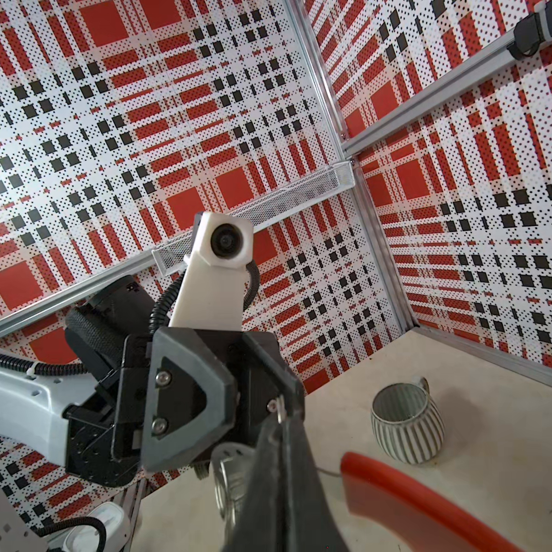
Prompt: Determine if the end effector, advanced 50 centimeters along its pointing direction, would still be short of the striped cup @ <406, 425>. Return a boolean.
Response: False

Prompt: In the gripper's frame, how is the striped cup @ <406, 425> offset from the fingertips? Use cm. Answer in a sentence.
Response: Shift 17.7 centimeters to the right, 28.7 centimeters down and 22.9 centimeters forward.

